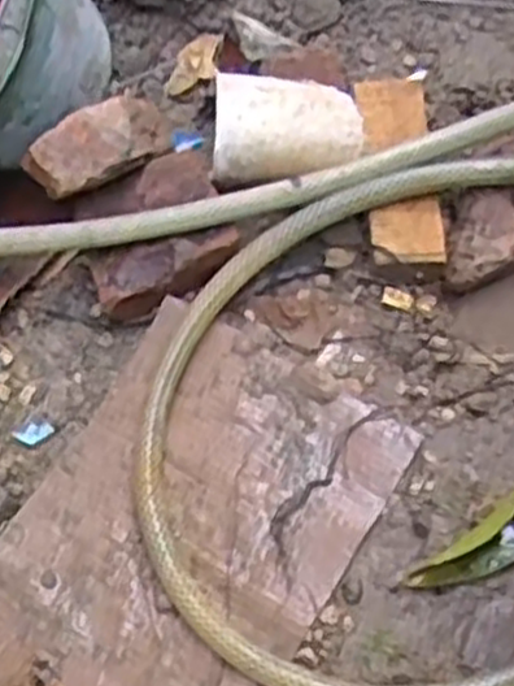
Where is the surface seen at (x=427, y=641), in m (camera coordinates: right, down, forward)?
(0.115, 0.201, 0.634)

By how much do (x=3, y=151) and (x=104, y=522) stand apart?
0.300 m

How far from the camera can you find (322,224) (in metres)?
0.715

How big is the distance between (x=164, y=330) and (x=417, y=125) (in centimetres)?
26.0

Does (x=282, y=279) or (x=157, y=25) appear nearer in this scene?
(x=282, y=279)

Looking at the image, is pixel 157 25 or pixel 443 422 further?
pixel 157 25

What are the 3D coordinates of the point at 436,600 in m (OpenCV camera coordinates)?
(0.123, 0.176, 0.643)

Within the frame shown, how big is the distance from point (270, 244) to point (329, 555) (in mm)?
232

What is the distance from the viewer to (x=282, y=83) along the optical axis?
2.370 feet

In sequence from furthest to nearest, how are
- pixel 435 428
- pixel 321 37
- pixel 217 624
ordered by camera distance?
pixel 321 37 > pixel 435 428 > pixel 217 624

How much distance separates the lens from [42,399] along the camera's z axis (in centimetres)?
74.4

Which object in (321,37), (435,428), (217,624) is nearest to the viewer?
(217,624)

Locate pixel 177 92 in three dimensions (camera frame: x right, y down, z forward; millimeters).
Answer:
(-69, -218, 828)

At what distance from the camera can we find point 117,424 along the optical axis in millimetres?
722

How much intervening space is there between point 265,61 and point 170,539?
1.257 feet

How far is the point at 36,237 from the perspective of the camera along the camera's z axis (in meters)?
0.696

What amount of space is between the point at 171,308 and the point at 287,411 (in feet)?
0.407

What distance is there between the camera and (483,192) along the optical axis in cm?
71.9

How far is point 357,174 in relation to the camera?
2.337 feet

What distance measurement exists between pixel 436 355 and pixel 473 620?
19.3cm

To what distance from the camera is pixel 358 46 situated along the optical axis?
2.663 feet

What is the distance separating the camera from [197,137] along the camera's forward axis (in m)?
0.806

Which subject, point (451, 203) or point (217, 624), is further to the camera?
point (451, 203)
